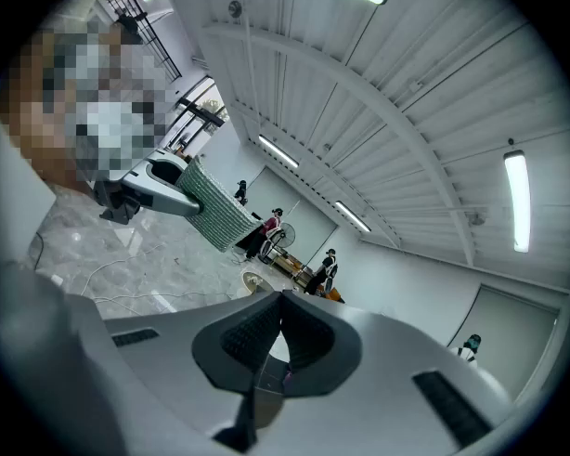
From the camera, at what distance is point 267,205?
15.207 ft

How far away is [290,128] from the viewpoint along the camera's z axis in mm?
2415

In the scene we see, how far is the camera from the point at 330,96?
1.26 meters

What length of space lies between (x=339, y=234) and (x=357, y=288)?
1.94m

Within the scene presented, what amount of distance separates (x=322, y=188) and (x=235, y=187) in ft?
9.23

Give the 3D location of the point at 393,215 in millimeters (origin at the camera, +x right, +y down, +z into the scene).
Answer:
(2268, -241, 2515)

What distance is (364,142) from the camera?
1577mm

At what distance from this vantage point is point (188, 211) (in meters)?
0.15

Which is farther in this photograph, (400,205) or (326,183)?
(326,183)

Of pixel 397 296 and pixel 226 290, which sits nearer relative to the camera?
pixel 226 290

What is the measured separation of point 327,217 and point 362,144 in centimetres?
332.0

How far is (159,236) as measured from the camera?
1.67 metres

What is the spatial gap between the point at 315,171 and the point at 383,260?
3.04 m

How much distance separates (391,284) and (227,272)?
352.5 centimetres

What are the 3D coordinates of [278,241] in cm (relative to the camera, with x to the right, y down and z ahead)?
(-18.7, 43.4, 433.9)

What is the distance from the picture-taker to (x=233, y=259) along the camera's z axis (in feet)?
9.63

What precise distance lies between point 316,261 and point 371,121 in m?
4.30

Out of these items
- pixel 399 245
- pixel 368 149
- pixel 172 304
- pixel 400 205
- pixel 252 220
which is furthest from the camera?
pixel 399 245

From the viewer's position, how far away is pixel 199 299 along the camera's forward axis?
1.38 metres

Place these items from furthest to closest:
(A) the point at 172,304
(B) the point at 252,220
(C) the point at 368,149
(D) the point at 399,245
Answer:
(D) the point at 399,245, (C) the point at 368,149, (A) the point at 172,304, (B) the point at 252,220

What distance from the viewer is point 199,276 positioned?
171.0 centimetres

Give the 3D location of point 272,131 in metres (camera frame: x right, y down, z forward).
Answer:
(-0.275, -2.094, 2.676)

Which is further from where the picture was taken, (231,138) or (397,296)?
(231,138)
